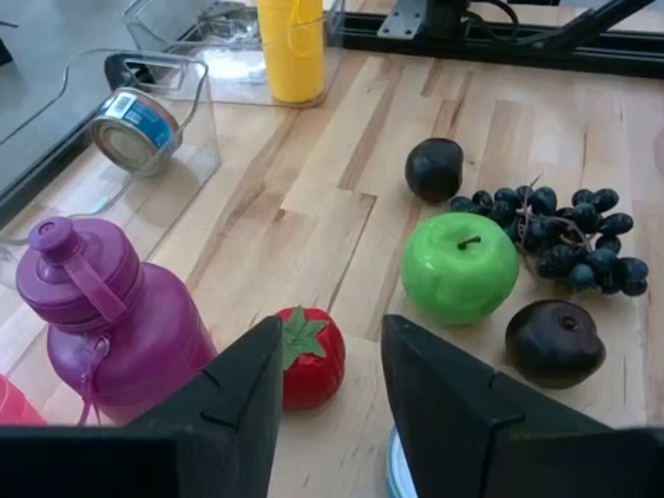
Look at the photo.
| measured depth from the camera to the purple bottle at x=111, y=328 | 186 millimeters |
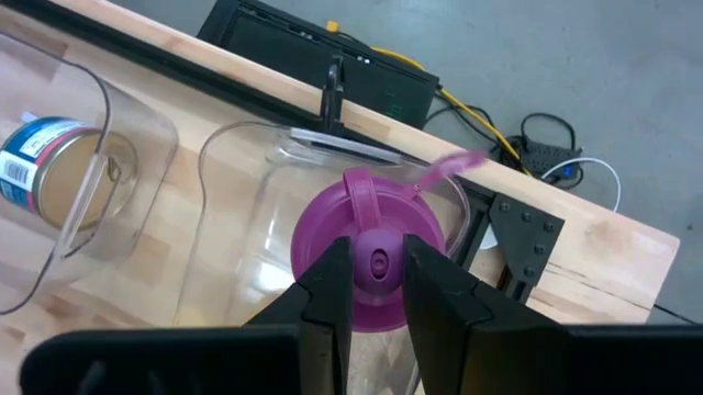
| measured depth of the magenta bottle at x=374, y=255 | 106 millimeters |
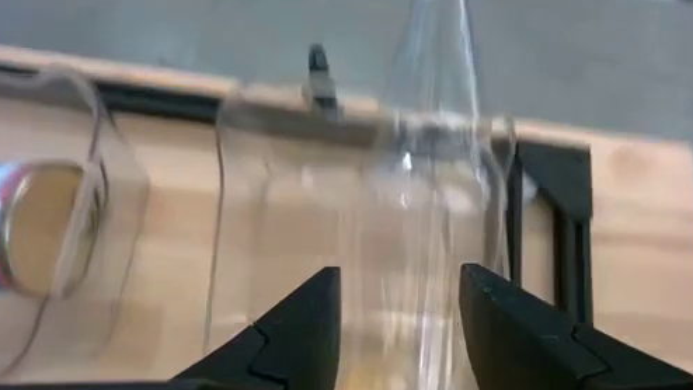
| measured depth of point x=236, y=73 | 1343 millimeters |
